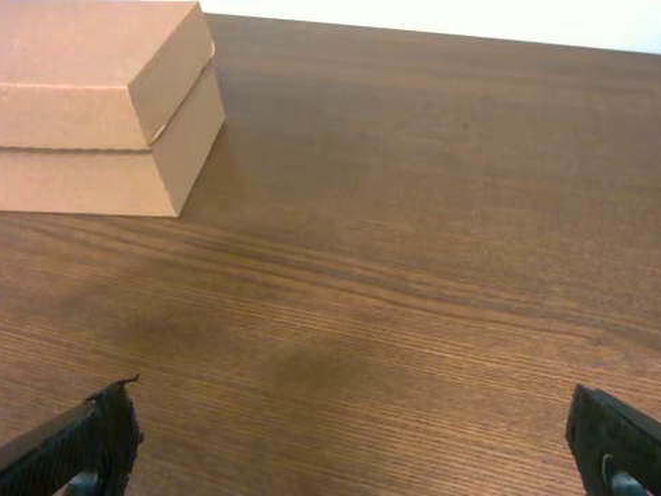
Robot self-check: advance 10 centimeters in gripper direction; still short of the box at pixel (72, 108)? Yes
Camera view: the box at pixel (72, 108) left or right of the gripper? Left, as far as I can tell.
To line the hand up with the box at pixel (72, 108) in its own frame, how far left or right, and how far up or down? Go 16.8 centimeters left and 3.7 centimeters up.
